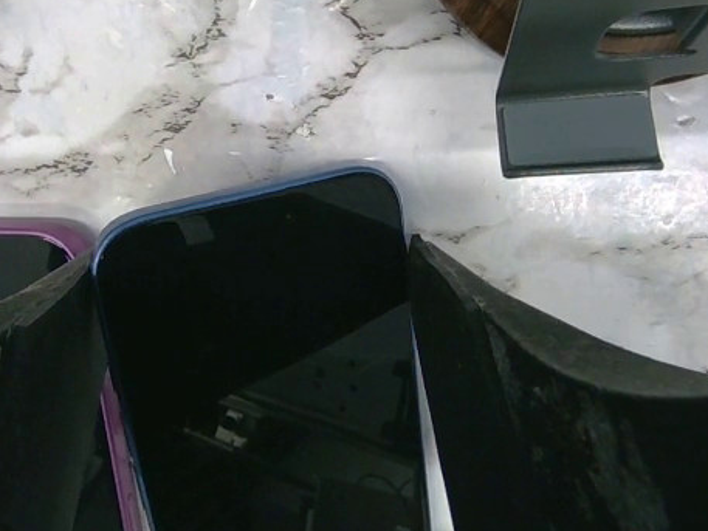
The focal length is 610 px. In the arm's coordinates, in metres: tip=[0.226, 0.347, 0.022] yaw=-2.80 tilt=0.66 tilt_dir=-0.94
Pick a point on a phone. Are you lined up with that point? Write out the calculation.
Phone: at (256, 311)
Where the gripper would land if lowered straight down: (264, 260)
Offset right in the picture ~ 0.001 m
Offset up in the picture ~ -0.007 m
Picture right, in the arm's axes = (cos(yaw), sin(yaw)) = (cos(-2.80), sin(-2.80)) = (-0.942, -0.335)
Picture up, in the arm's axes = (-sin(yaw), cos(yaw)) = (0.335, -0.942)
Move = offset right * picture right + offset up * picture up = 0.001 * (-0.942, -0.335) + (-0.007) * (0.335, -0.942) = (-0.003, 0.006) m
Goal = tip + move = (0.226, 0.347) + (-0.003, 0.006) = (0.223, 0.353) m
Length of the move = sqrt((-0.003)**2 + 0.006**2) = 0.007 m
Lined up (within 0.02 m)? 0.007 < 0.02, so yes
